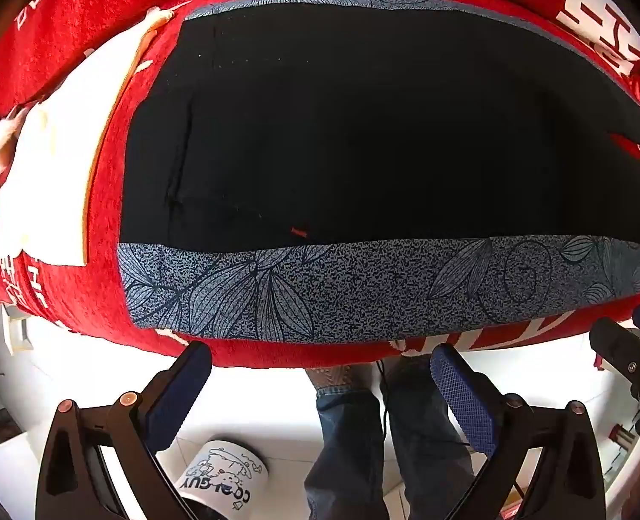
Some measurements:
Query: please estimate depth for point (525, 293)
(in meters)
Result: ~0.096 metres
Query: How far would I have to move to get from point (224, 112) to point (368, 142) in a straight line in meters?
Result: ~0.072 metres
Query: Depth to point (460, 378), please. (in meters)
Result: ~0.077 metres
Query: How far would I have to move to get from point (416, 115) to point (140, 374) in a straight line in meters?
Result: ~0.699 metres
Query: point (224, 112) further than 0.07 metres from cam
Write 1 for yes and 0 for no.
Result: 1
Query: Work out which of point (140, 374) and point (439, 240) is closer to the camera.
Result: point (439, 240)
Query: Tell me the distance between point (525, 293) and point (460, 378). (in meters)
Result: ~0.057 metres
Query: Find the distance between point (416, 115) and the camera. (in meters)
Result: ~0.101 metres
